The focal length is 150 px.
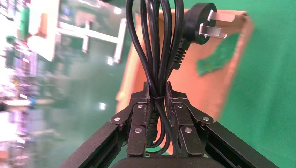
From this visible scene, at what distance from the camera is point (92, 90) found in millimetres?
606

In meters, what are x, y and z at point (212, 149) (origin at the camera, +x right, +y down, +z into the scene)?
(0.043, 0.043, 0.101)

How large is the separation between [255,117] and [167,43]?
7.92 inches

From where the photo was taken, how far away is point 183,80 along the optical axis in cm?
32.6

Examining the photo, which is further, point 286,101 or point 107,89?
point 107,89

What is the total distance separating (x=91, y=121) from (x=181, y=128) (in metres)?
0.592

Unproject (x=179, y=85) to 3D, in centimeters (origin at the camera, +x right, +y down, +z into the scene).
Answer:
(6.9, -0.1, 33.1)

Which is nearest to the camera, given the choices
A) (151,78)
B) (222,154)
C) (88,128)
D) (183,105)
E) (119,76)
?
(222,154)

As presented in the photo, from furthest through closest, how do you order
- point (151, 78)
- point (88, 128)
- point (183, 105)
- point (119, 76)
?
1. point (88, 128)
2. point (119, 76)
3. point (151, 78)
4. point (183, 105)

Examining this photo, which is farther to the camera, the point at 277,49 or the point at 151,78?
the point at 277,49

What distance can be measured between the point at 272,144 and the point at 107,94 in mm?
454

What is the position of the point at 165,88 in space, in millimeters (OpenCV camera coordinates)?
(18, 3, 155)

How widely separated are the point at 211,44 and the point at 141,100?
0.705 feet

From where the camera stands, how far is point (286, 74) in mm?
212

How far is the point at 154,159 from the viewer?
0.235 feet

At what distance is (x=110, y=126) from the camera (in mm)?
102

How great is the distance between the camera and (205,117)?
0.363 ft

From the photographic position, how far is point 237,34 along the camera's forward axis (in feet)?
0.833

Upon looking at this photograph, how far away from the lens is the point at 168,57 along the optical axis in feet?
0.470

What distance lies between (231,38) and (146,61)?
194mm

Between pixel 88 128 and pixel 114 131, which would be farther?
pixel 88 128

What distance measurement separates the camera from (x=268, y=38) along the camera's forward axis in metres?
0.226

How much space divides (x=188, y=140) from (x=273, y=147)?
0.215m
